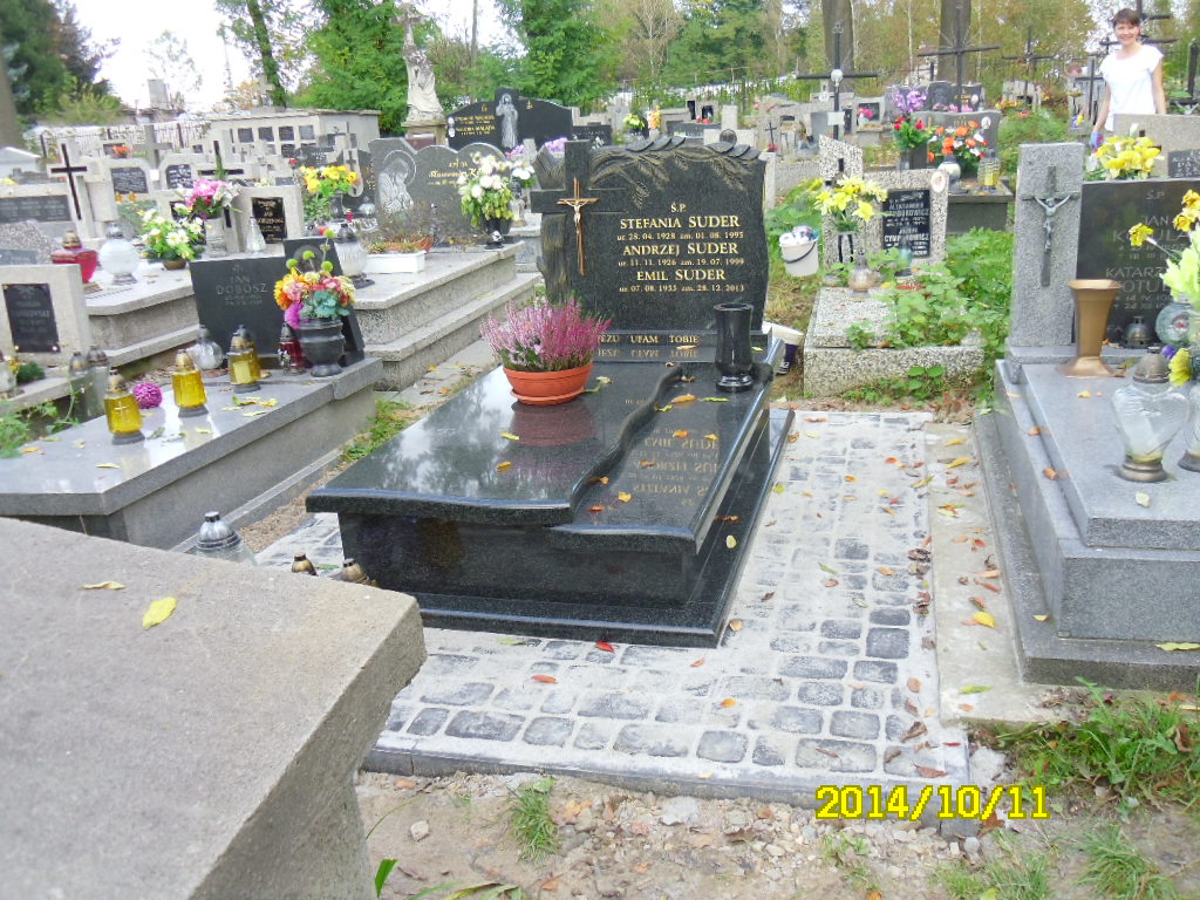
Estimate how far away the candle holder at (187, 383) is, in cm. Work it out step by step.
Edges: (180, 350), (194, 415)
Physical span ≈ 22.2 cm
Span in the image = sqrt((194 - 180)^2 + (415 - 350)^2) = 66 px
Focal length ≈ 1070 px
Distance from the camera = focal length * physical span / span in the image = 1070 * 22.2 / 66 = 359.9 cm
